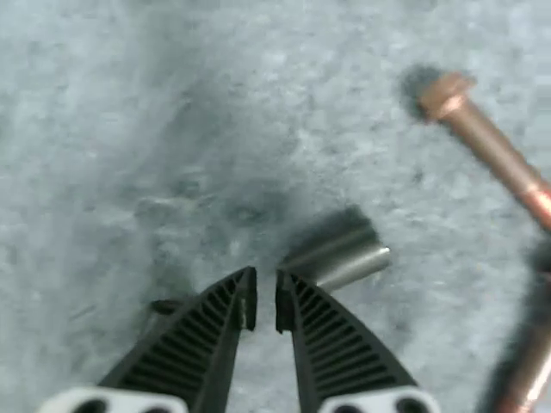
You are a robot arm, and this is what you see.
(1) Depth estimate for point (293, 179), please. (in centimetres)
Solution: about 14.4 cm
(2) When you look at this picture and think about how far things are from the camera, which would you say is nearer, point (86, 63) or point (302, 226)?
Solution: point (302, 226)
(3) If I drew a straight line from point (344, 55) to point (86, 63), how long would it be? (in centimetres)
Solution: about 10.8 cm
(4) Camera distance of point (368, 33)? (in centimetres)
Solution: about 14.1 cm
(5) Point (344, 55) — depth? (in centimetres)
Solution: about 14.2 cm
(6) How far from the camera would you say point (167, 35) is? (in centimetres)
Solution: about 15.7 cm
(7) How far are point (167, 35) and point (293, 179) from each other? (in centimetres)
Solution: about 7.8 cm
